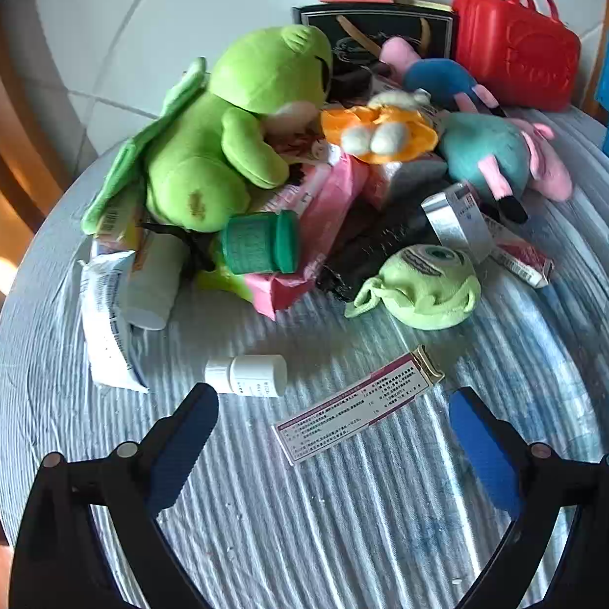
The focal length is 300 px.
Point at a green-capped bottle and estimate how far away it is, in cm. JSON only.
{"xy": [263, 244], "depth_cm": 17.1}
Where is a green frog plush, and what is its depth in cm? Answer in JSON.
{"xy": [214, 167], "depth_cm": 18.6}
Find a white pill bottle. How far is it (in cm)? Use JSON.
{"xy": [251, 375], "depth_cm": 17.8}
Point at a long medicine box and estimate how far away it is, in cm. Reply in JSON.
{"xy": [360, 408], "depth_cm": 18.8}
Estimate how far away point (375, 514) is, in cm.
15.1
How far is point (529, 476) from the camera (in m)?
0.06
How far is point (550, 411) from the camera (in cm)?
16.9
